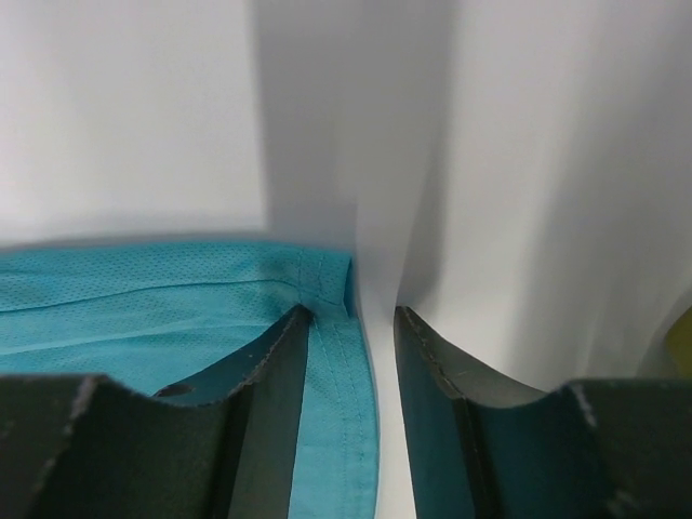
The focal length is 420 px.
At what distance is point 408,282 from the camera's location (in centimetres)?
15.5

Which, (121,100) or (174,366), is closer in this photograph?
(121,100)

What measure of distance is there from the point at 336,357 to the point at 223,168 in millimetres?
84

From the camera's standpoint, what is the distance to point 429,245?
0.488ft

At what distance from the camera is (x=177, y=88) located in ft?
0.400

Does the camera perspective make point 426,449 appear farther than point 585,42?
No

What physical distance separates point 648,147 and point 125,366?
202 mm

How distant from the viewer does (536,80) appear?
12.1 centimetres

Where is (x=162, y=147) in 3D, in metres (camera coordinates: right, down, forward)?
(-0.058, -0.033, 0.131)

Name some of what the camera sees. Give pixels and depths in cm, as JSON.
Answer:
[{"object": "hem", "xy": [341, 378], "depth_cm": 17.1}]

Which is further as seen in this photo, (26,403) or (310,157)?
(310,157)

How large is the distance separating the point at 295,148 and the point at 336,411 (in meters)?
0.114

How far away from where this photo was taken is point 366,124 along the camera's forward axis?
12.7 cm

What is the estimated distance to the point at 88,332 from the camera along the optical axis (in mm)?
156

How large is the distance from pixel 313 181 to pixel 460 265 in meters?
0.061

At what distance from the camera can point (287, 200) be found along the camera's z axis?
14.0cm

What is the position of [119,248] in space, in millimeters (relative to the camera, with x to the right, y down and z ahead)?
(-80, -2, 146)

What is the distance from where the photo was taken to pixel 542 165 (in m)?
0.133
